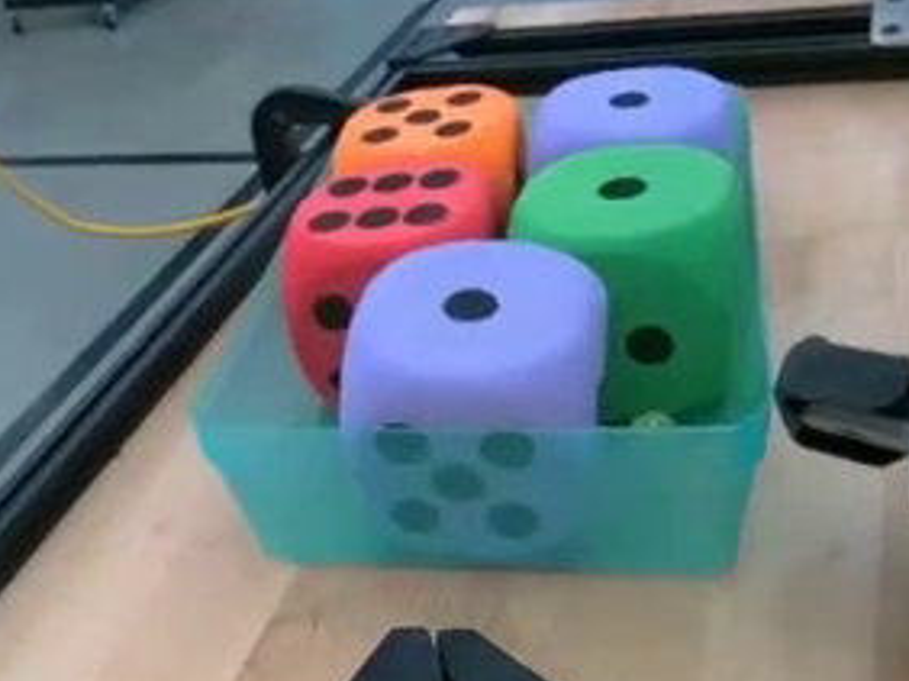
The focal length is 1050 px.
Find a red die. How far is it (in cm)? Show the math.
Location: (378, 214)
Edges: (291, 330), (451, 166)
Apparent size = √((451 − 291)² + (330 − 166)²) = 229 px
Physical size ≈ 9.1 cm
Distance = focal length × physical size / apparent size = 1050 × 9.1 / 229 = 41.7 cm
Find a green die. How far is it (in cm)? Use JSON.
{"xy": [636, 208], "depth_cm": 35.6}
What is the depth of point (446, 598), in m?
0.35
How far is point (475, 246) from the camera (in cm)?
34.5
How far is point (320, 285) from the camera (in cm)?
38.2
